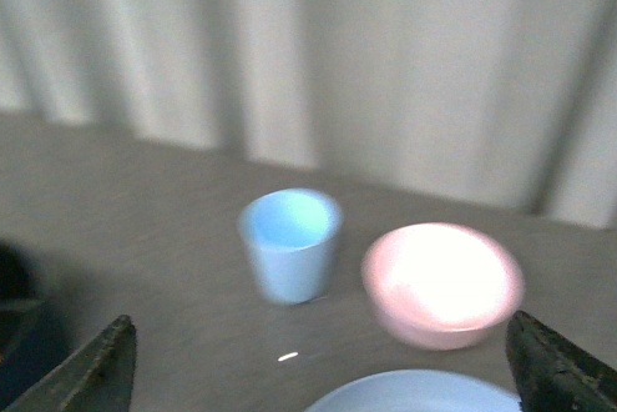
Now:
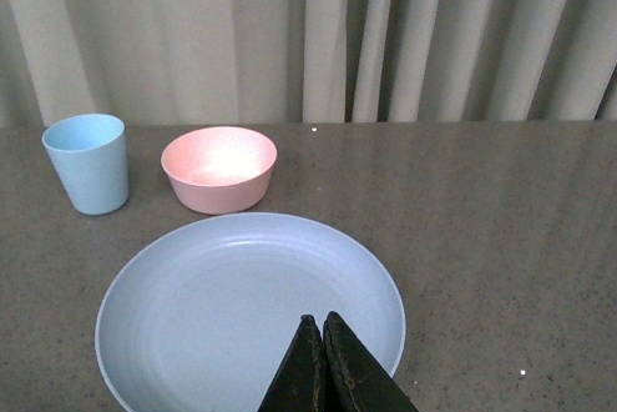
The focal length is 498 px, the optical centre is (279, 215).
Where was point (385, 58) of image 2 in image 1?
out of view
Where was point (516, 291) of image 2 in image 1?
out of view
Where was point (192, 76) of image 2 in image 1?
[422, 144]
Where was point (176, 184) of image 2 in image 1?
[379, 300]
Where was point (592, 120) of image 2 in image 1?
out of view
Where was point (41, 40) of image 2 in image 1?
[269, 79]
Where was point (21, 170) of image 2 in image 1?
[222, 213]
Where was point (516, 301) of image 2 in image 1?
out of view
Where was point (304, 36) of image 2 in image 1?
[582, 124]
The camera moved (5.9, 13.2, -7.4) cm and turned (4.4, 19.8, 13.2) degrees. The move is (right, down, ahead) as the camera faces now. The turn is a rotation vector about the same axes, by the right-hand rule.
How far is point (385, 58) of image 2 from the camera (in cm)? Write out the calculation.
In image 1: out of view, so can't triangulate
Depth by eye ≈ 65.2 cm
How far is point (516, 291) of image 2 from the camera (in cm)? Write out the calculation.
In image 1: out of view, so can't triangulate
Depth by eye ≈ 42.4 cm
